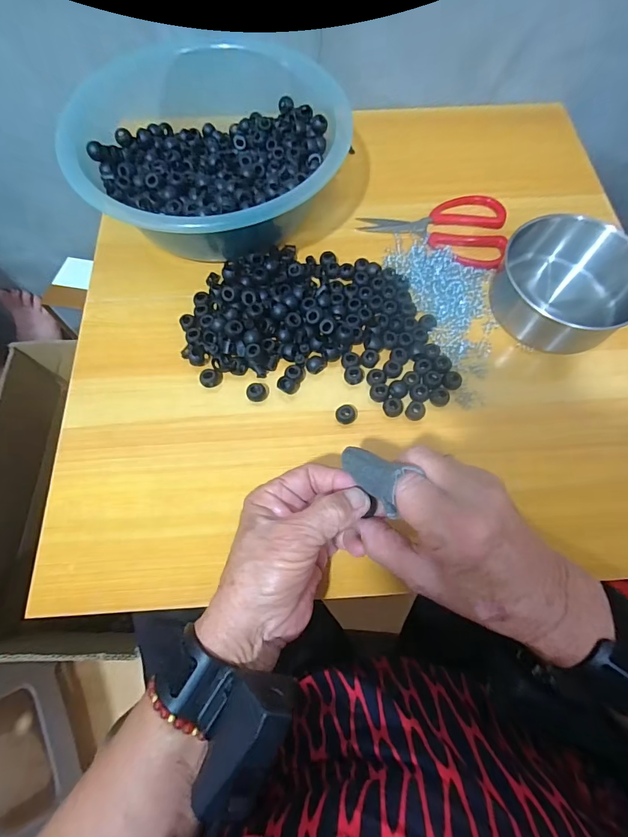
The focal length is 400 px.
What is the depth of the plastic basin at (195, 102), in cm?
43.1
